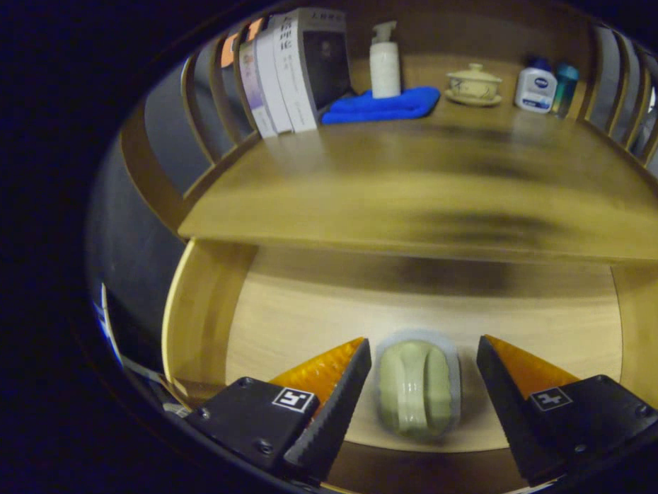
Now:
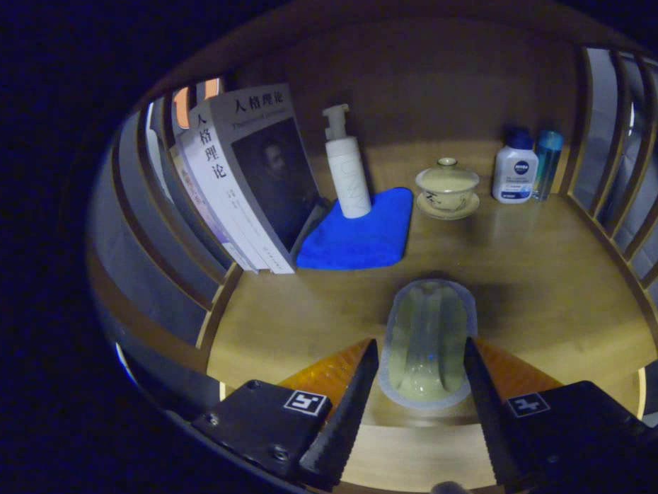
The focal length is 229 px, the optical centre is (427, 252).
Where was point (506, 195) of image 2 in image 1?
[527, 103]
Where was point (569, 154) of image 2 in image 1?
[585, 90]
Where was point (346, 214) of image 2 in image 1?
[376, 95]
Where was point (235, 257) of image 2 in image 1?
[260, 122]
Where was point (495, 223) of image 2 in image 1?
[516, 121]
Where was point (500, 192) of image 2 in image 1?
[521, 100]
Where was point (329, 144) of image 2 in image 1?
[374, 46]
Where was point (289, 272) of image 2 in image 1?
[312, 127]
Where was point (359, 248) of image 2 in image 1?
[386, 108]
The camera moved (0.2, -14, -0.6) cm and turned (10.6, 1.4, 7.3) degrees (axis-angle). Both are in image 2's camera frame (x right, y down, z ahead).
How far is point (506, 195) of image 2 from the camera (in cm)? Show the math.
Match in image 1: (527, 103)
Lens distortion: too large to triangulate
Depth ≈ 31.6 cm
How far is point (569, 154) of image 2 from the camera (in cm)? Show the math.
Match in image 1: (585, 90)
Lens distortion: too large to triangulate
Depth ≈ 28.6 cm
